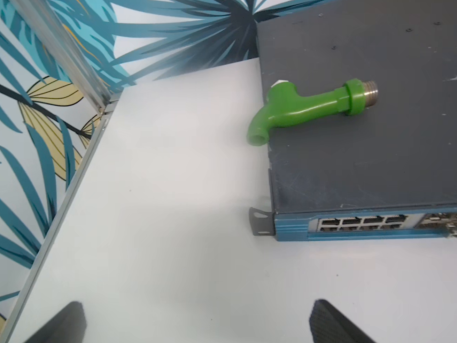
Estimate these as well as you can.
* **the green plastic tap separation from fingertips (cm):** 17.7
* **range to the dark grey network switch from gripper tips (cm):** 21.9
